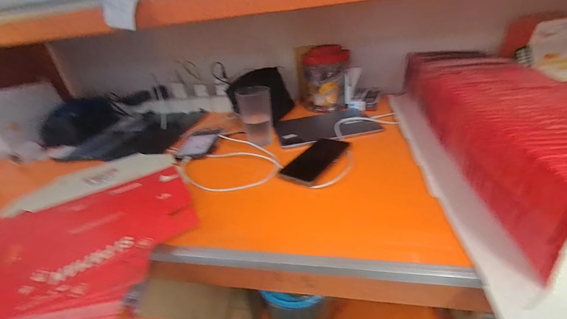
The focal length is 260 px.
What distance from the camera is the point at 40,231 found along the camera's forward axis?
0.40 meters

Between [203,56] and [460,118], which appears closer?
[460,118]

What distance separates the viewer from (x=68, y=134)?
812 mm

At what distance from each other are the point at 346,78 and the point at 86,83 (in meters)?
1.04

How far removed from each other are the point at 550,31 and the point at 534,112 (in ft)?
1.56

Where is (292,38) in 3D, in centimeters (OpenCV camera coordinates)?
(3.3, -42.1, 90.9)

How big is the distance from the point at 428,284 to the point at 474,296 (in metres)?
0.04

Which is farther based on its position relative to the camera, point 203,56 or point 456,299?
point 203,56

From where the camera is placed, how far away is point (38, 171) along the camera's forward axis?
0.67m

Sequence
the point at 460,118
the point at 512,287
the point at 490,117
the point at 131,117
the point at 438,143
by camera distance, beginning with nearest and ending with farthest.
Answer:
the point at 512,287
the point at 490,117
the point at 460,118
the point at 438,143
the point at 131,117

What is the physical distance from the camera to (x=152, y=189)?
1.550 ft

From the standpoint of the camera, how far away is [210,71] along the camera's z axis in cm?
84.6

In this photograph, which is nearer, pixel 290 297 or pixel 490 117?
pixel 490 117

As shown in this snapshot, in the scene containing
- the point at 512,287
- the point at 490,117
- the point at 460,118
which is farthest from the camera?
the point at 460,118

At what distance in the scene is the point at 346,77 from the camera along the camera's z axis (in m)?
0.75

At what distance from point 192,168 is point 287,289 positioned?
34.9 centimetres

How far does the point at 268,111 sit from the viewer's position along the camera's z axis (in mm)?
621

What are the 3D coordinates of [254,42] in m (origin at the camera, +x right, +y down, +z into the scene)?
(-0.095, -0.391, 0.869)

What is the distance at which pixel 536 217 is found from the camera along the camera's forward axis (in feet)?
0.88

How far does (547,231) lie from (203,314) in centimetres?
77.6

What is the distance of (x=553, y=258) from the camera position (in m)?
0.25

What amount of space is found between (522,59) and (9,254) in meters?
1.08

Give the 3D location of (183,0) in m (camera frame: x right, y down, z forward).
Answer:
(-0.221, -0.350, 0.575)
